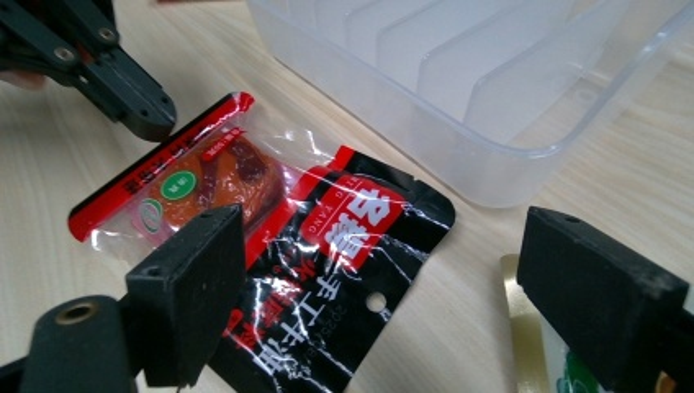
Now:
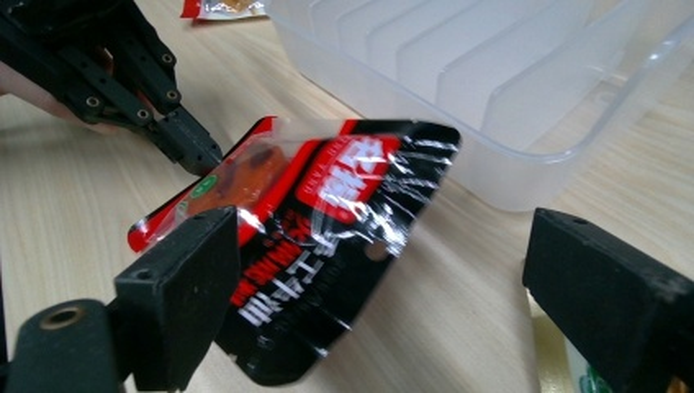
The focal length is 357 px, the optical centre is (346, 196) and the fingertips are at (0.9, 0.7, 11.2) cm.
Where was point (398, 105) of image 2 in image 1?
[377, 93]
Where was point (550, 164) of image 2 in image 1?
[535, 159]
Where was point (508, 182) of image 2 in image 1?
[489, 177]
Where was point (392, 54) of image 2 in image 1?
[372, 39]
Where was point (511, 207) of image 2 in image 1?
[491, 203]
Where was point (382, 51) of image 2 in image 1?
[361, 35]
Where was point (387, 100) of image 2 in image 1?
[365, 88]
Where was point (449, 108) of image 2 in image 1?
[430, 98]
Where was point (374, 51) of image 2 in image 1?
[352, 35]
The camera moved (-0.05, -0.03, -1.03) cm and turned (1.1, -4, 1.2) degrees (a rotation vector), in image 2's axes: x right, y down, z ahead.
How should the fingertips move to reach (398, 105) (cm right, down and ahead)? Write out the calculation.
Same point in image 1: (377, 93)
Lens distortion: small
Without the rotation = (377, 93) rotated by (-1.1, 4, -1.2) degrees = (400, 99)
Disparity in y = 99 - 105 = -6 px, too small to triangulate
Depth ≈ 18.2 cm
Right of the camera = (x - centre x) · depth / focal length = (398 - 346) · 18.2 / 357 = 2.7 cm
Down from the camera = (y - centre y) · depth / focal length = (105 - 196) · 18.2 / 357 = -4.6 cm
Offset = (right, down, depth) - fingertips = (2.7, -4.6, 18.2) - (0.9, 0.7, 11.2) = (1.8, -5.3, 7.0) cm
Between the fingers? no
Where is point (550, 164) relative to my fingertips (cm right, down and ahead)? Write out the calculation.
Same point in image 1: (535, 159)
Lens distortion: small
Without the rotation = (535, 159) rotated by (-1.1, 4, -1.2) degrees = (567, 160)
Disparity in x = 567 - 550 = 17 px
Pixels from centre = 567 - 346 = 221 px
Depth = (focal length · move right - pixels from centre · move ahead) / disparity = (357 · (-0.05) - 221 · (-1.03)) / 17 = (-17.85 - (-227.63)) / 17 = 209.78 / 17 = 12.3 cm
Right of the camera = (x - centre x) · depth / focal length = (550 - 346) · 12.3 / 357 = 7.0 cm
Down from the camera = (y - centre y) · depth / focal length = (164 - 196) · 12.3 / 357 = -1.1 cm
Offset = (right, down, depth) - fingertips = (7.0, -1.1, 12.3) - (0.9, 0.7, 11.2) = (6.1, -1.8, 1.1) cm
Between the fingers? no
